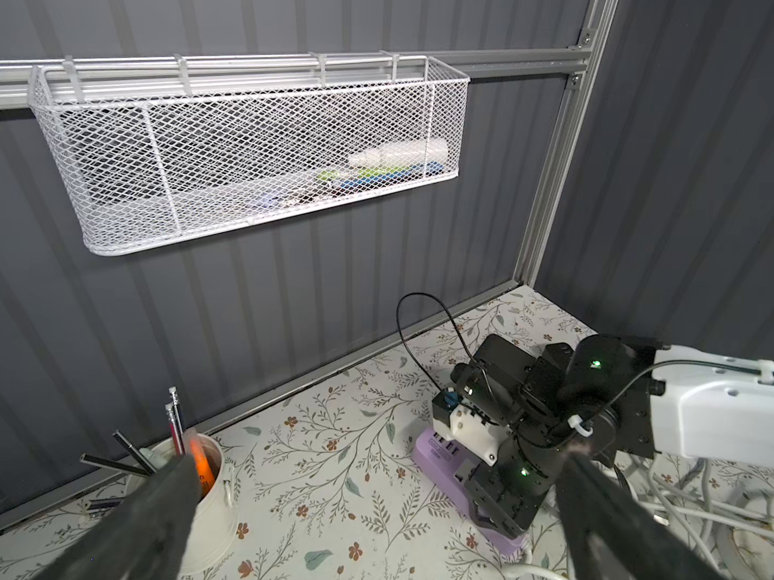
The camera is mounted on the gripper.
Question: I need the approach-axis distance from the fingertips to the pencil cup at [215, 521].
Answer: 17.3 centimetres

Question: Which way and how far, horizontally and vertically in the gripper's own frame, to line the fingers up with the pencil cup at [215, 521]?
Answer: left by 17.4 centimetres; down by 32.4 centimetres

